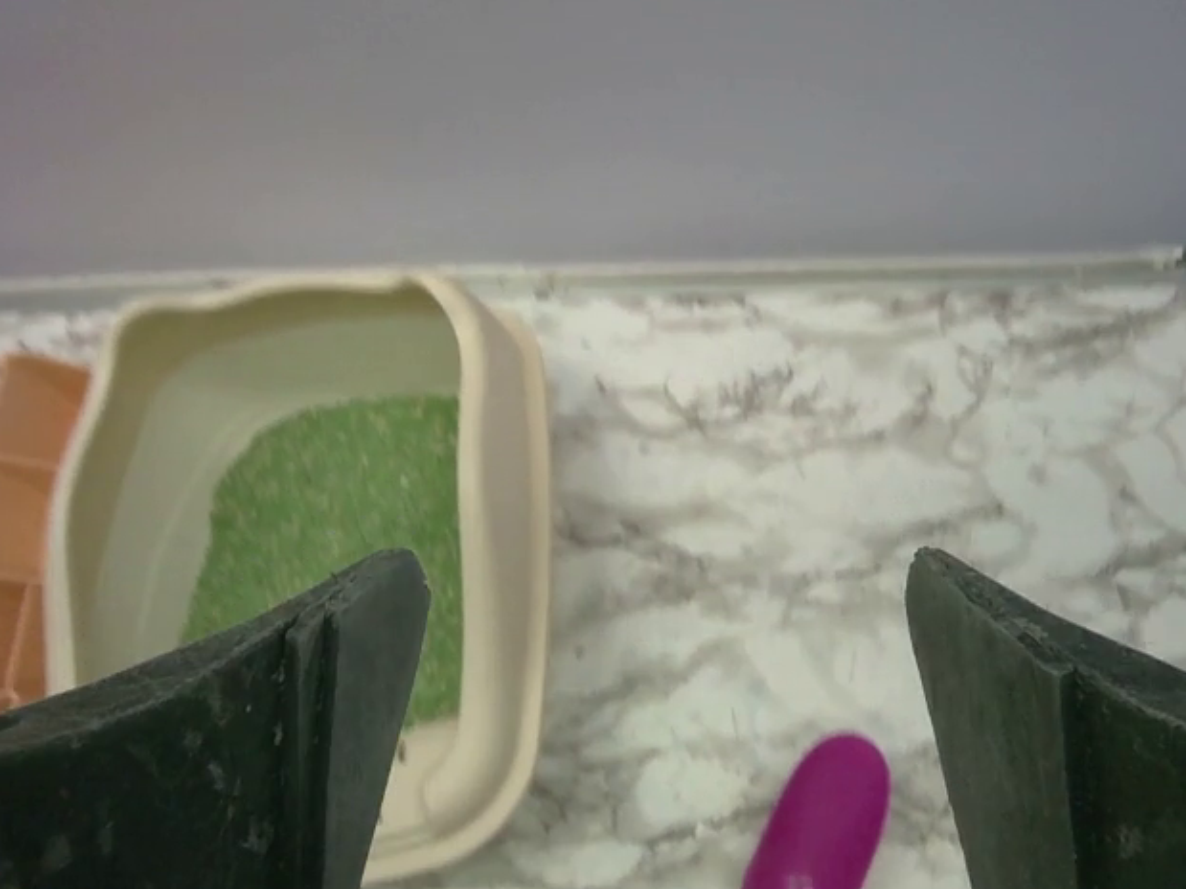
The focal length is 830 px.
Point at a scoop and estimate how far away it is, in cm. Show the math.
Location: (826, 826)
Edge pixels: (773, 814), (872, 854)
Span in pixels = sqrt((872 - 773)^2 + (854 - 814)^2) = 107 px
True span: about 5.6 cm
Distance from the camera = focal length * true span / span in pixels = 830 * 5.6 / 107 = 43.4 cm
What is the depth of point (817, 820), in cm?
44.1
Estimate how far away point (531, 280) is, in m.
0.687
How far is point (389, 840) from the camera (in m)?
0.417
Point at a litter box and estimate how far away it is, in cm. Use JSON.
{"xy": [228, 361], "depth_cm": 57.2}
